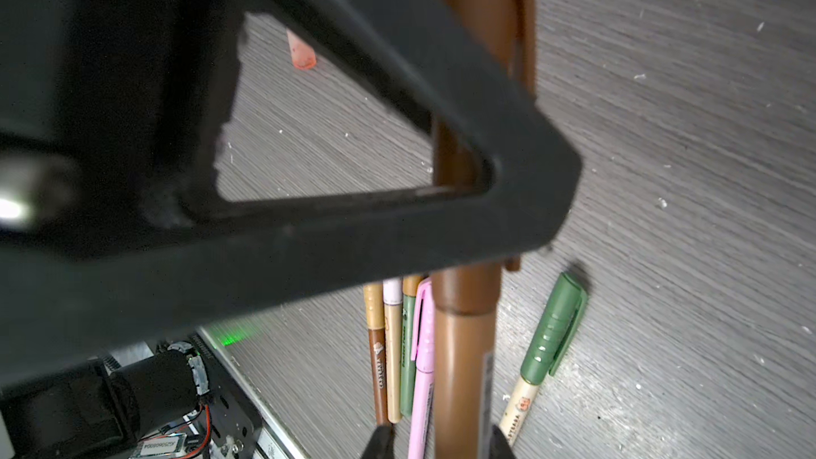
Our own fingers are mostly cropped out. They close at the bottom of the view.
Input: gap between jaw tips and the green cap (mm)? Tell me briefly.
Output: Distance is 110 mm.
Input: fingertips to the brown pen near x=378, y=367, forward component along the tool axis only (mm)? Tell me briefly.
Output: 129 mm in the pointing direction.
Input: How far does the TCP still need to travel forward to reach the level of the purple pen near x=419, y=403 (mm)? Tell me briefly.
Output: Around 109 mm to go.
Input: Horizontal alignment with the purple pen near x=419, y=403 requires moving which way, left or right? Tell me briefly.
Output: For the purple pen near x=419, y=403, it's left.
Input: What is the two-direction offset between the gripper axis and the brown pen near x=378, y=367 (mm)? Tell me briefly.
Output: You'd move 48 mm left and 109 mm down.
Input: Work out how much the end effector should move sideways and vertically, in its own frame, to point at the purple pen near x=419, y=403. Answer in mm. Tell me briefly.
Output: It's 19 mm left and 117 mm down.
